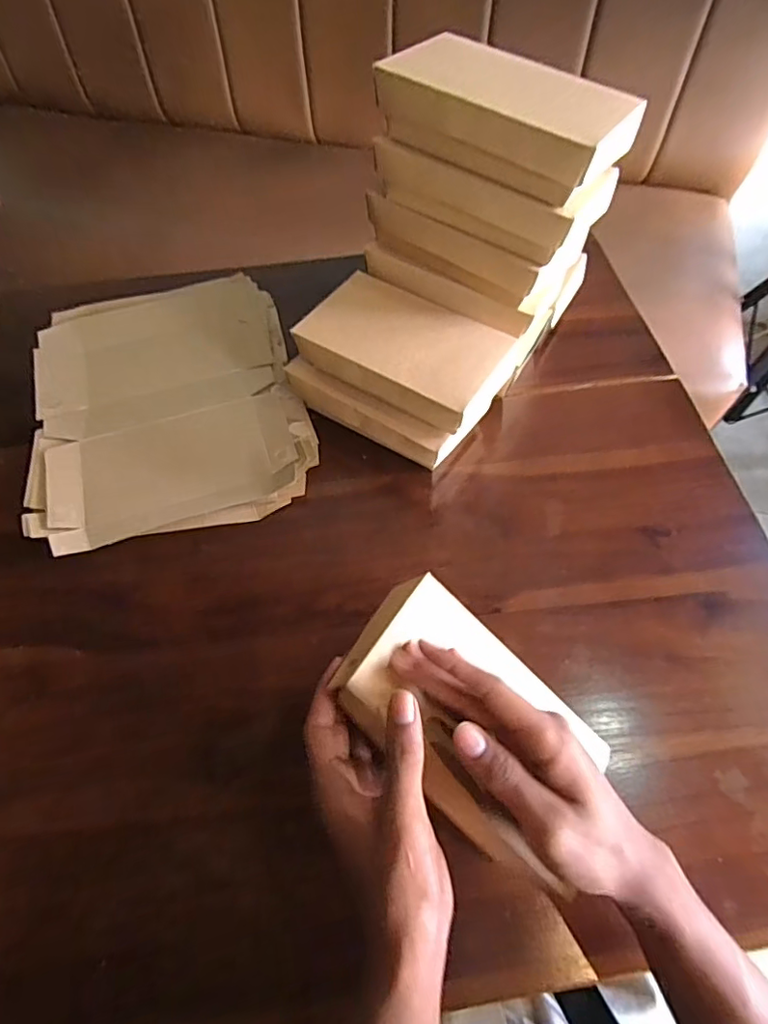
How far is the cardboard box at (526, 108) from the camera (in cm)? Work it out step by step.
Endpoints: (372, 66), (626, 154)
Real size ≈ 21.5 cm
Size in pixels = √((626 − 372)² + (154 − 66)²) = 269 px
Focal length ≈ 550 px
Distance = focal length × real size ÷ size in pixels = 550 × 21.5 ÷ 269 = 44.0 cm
